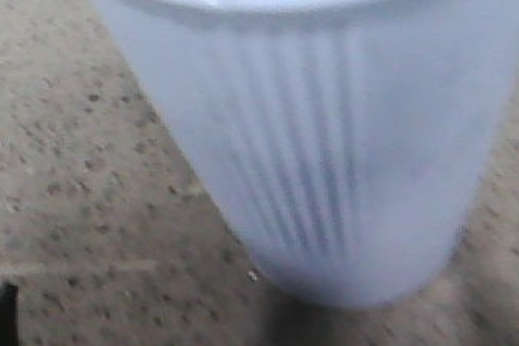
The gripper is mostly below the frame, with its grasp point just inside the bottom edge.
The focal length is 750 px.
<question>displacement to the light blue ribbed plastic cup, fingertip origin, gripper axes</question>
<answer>right: 0.1 inches, up: 1.7 inches and back: 0.2 inches</answer>
